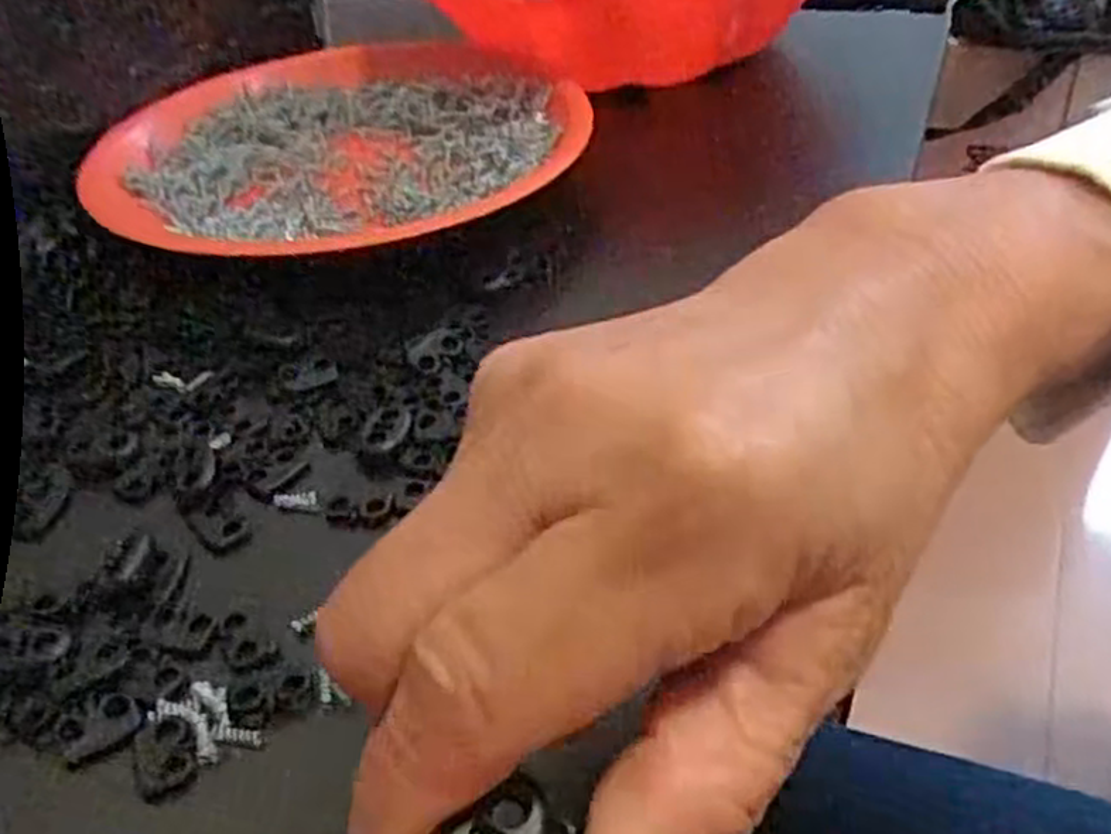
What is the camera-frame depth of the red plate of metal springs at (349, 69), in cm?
42.6
